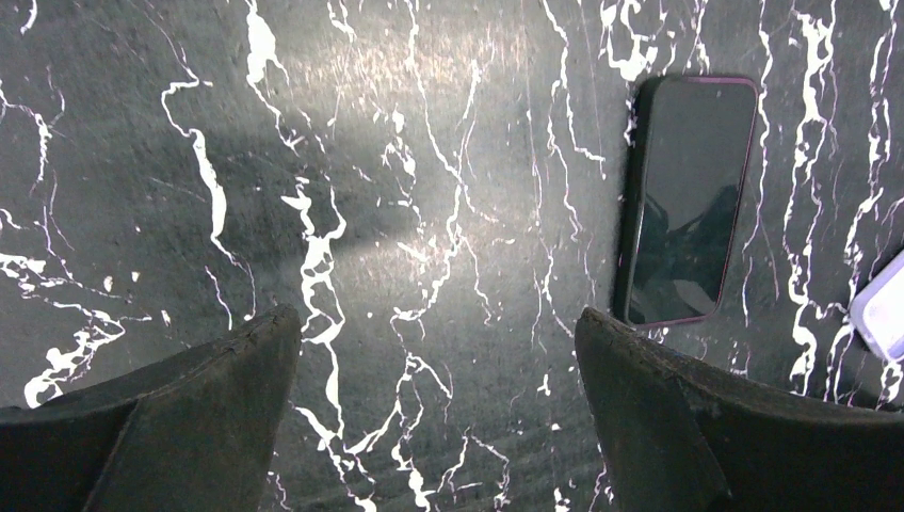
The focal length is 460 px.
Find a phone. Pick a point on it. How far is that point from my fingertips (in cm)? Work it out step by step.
Where the fingertips would meet: pixel (436, 315), depth ≈ 14.9 cm
Phone: pixel (695, 109), depth ≈ 25.3 cm
Forward = object depth − fingertip depth = 25.3 − 14.9 = 10.4 cm
Right of the fingertips ≈ 14.2 cm
Down from the fingertips ≈ -10.1 cm
Straight-line distance = √(forward² + right² + down²) = √(10.4² + 14.2² + (-10.1)²) = 20.3 cm
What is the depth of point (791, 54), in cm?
27.4
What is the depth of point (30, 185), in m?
0.192
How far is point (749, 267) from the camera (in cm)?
31.3
